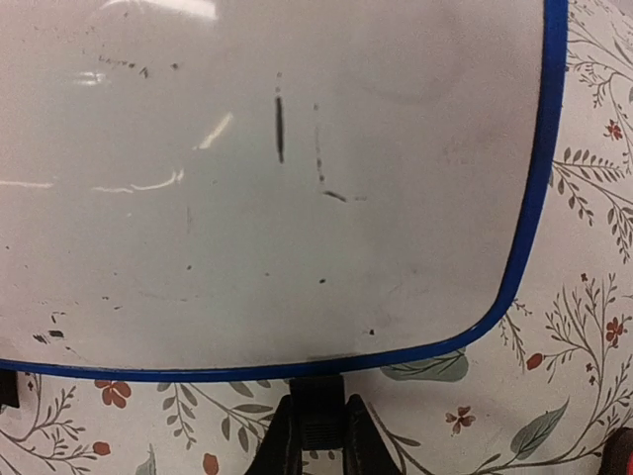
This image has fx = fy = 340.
**Question:** What depth does the camera see point (540, 289) at? No need to be exact. Don't use digits.
**Answer:** eleven centimetres

**Question:** Which one is farther, camera-wise: point (79, 239) or point (503, 452)?
**Answer:** point (503, 452)

**Question:** Checking: how far is point (236, 458) from my camera right now? No need to be exact. Don't use digits.
**Answer:** ten centimetres

**Question:** I want to know how far point (540, 289) is from point (79, 239). No need to be exact. Don't use digits.
**Answer:** fifteen centimetres

**Question:** distance from camera to point (421, 185)? No need to be exact. Don't use digits.
**Answer:** six centimetres

